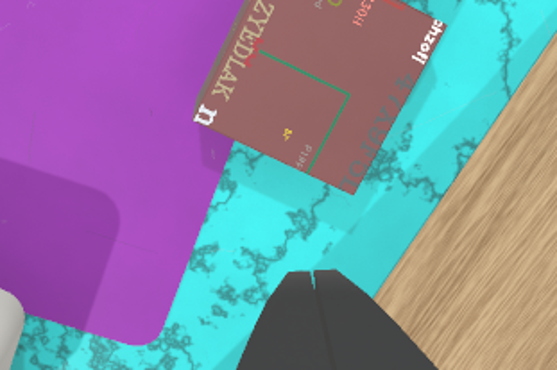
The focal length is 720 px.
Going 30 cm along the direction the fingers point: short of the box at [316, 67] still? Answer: no
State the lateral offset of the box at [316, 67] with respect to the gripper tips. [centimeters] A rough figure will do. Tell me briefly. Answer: Just about 2 cm right.
